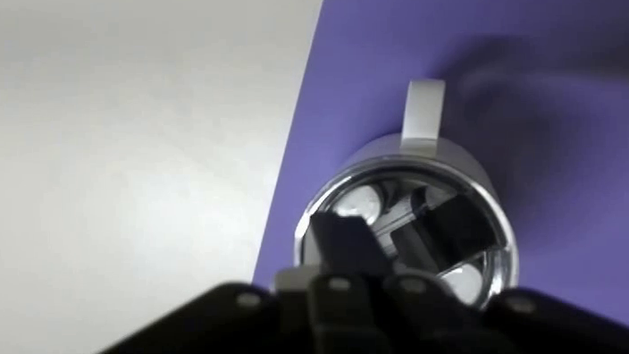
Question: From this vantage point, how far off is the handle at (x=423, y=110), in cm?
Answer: About 27.4 centimetres.

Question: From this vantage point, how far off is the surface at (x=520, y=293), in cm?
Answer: About 13.0 centimetres.

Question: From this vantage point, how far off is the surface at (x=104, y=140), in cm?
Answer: About 39.1 centimetres.

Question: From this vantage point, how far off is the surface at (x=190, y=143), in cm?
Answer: About 38.2 centimetres.

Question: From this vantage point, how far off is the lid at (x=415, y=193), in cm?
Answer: About 27.5 centimetres.

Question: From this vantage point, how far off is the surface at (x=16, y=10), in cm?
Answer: About 38.7 centimetres.

